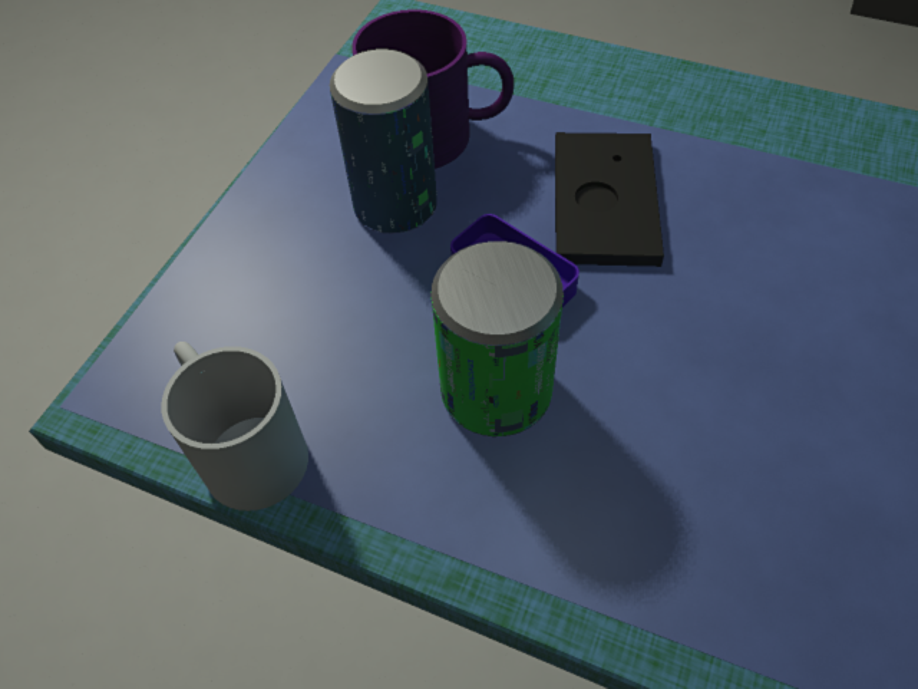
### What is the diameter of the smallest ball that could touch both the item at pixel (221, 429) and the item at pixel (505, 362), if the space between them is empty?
Around 92 mm.

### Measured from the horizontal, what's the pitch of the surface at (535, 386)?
Around 90 degrees.

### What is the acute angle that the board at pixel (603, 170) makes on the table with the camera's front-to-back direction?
Around 6 degrees.

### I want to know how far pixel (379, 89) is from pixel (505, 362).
Around 212 mm.

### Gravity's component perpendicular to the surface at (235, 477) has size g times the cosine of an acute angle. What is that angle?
Around 90 degrees.

